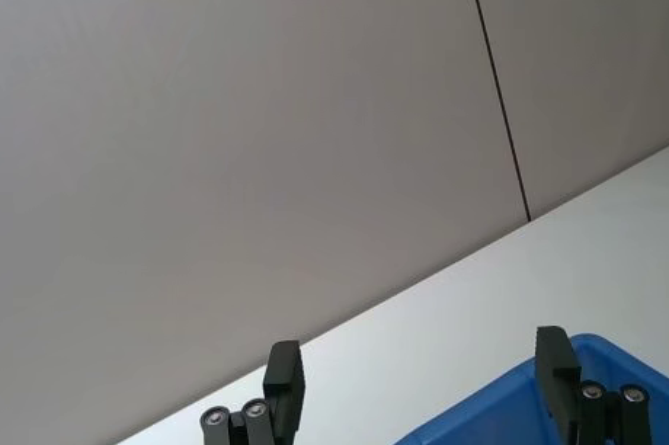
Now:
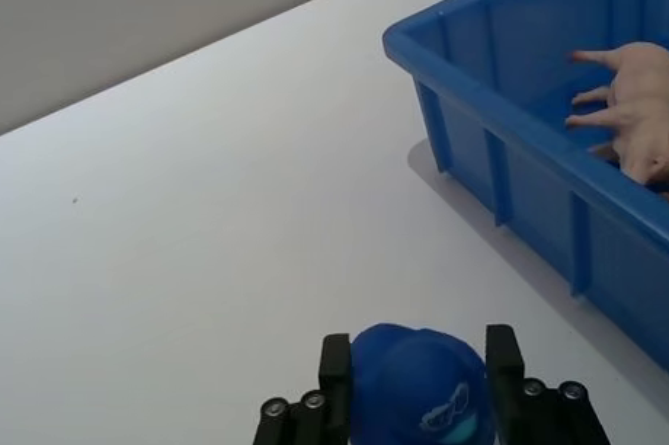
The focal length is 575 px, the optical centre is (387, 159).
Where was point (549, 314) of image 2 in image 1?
out of view
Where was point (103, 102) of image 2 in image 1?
out of view
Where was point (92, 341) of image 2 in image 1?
out of view
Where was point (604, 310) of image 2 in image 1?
out of view
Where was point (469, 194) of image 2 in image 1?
out of view
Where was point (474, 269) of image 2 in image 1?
out of view
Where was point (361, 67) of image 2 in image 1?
[341, 440]
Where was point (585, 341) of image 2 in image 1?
out of view
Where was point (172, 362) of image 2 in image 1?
out of view
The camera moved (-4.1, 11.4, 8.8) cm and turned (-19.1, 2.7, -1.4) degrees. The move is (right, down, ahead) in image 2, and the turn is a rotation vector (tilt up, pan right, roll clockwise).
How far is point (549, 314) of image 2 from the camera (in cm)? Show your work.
Match in image 1: out of view, so can't triangulate
Depth by eye ≈ 19.8 cm
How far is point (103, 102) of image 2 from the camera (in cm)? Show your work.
Match in image 1: out of view, so can't triangulate
Depth by eye ≈ 39.2 cm
